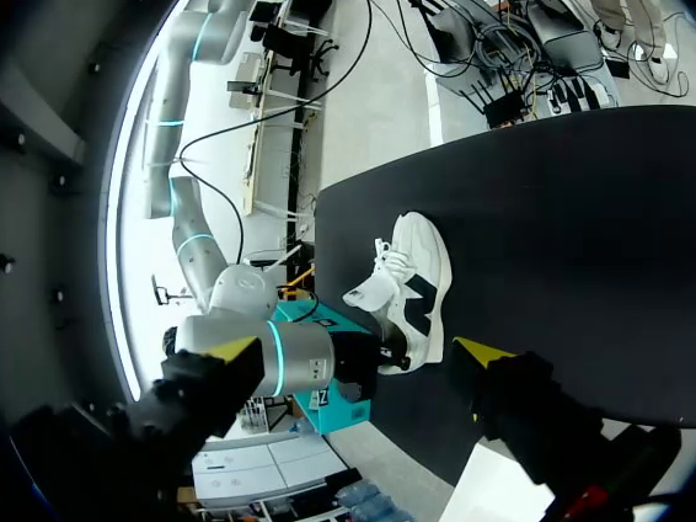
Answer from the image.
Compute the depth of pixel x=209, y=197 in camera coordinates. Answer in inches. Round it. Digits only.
115
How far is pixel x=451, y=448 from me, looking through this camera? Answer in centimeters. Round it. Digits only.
39
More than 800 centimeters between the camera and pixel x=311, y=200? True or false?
False.
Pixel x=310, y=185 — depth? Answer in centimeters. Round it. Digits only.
305
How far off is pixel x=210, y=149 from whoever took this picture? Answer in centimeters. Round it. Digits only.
284
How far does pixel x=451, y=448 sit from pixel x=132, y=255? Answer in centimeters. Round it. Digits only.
366
